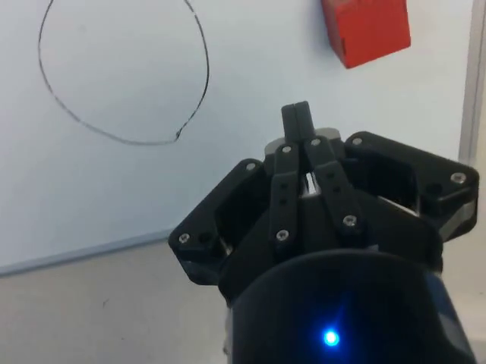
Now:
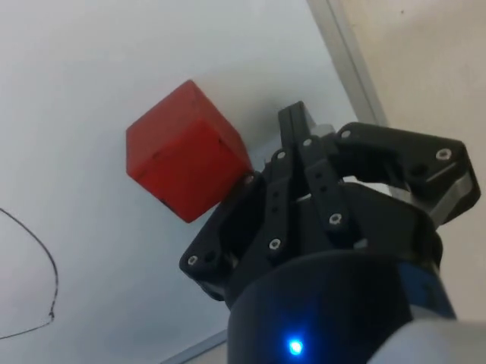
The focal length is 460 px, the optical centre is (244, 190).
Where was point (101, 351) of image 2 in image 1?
[192, 186]
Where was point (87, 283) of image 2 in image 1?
[218, 115]
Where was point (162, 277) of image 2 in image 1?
[272, 132]
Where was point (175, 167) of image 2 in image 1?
[368, 14]
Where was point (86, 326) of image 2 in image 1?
[195, 157]
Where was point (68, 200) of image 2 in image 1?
[247, 34]
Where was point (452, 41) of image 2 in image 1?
out of view
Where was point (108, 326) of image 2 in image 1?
[210, 163]
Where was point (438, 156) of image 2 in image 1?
moved
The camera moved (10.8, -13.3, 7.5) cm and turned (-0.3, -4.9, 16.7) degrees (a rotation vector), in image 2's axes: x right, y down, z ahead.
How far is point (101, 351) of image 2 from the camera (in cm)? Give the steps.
In image 1: (192, 186)
Lens distortion: small
With the camera's turn undone = (192, 186) rotated by (0.3, 4.9, -16.7) degrees = (232, 193)
Disparity in y = 193 - 351 = -158 px
Pixels from centre = 193 - 190 = 3 px
Depth = (focal length · move down - pixels from centre · move ahead) / disparity = (460 · (-13.3) - 3 · 7.5) / (-158) = (-6118 - 22.5) / (-158) = -6140.5 / (-158) = 38.9 cm
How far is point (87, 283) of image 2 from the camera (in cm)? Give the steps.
In image 1: (218, 115)
Lens distortion: small
With the camera's turn undone = (218, 115) rotated by (0.3, 4.9, -16.7) degrees = (236, 118)
Disparity in y = 118 - 283 = -165 px
Pixels from centre = 118 - 190 = -72 px
Depth = (focal length · move down - pixels from centre · move ahead) / disparity = (460 · (-13.3) - (-72) · 7.5) / (-165) = (-6118 - (-540)) / (-165) = -5578 / (-165) = 33.8 cm
